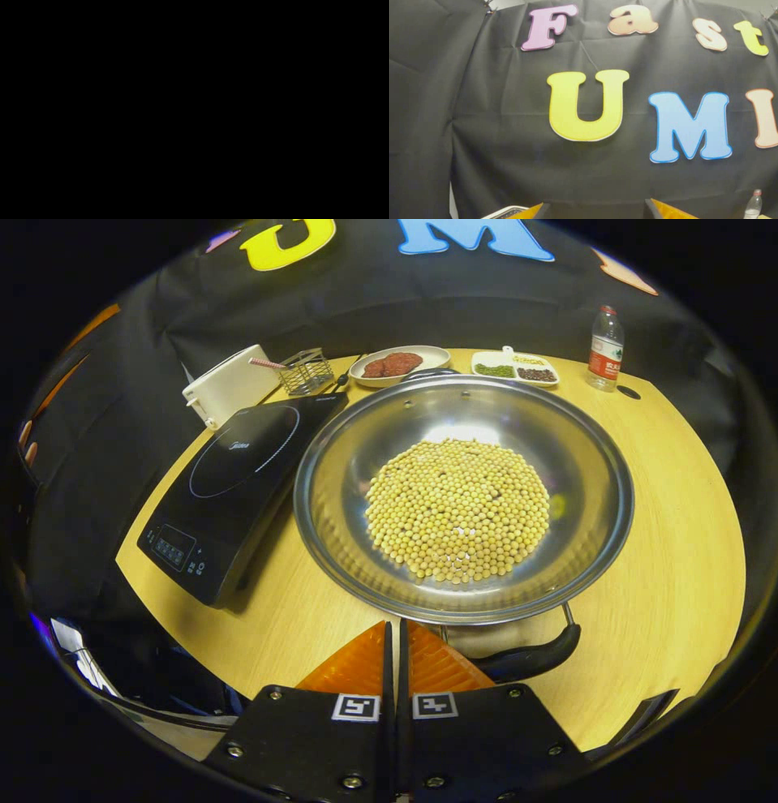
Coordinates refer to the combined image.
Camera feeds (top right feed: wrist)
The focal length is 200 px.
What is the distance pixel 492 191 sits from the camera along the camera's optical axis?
0.76 meters

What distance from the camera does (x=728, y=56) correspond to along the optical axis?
75.2cm

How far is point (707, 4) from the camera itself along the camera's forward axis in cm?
85.4

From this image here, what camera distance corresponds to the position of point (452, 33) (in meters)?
0.81

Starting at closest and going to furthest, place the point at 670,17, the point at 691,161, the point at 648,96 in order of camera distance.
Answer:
the point at 691,161
the point at 648,96
the point at 670,17

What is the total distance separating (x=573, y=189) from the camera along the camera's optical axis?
0.70 m

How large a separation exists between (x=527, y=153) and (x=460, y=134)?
38.0 centimetres

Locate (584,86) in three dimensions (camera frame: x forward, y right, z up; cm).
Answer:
(83.4, 0.5, 11.3)

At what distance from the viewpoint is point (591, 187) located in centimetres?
69.7

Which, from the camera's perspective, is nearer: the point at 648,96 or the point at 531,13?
the point at 648,96

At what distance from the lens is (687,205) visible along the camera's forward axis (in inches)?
23.50

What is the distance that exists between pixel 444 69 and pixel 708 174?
1330mm

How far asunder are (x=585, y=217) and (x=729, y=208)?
24.91 inches

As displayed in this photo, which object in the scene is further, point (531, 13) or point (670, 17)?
point (531, 13)

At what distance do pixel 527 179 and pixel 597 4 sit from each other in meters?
1.10

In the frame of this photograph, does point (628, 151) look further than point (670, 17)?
No

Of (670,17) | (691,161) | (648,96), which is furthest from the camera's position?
(670,17)

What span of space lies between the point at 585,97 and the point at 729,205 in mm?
843

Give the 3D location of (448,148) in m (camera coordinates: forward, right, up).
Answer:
(0.743, -0.650, -0.197)

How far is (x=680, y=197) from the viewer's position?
0.62m

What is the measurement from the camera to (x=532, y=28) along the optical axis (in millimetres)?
989

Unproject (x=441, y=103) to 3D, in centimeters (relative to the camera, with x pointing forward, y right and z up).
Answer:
(74.9, -68.3, 4.1)

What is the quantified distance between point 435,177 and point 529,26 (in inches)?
39.83
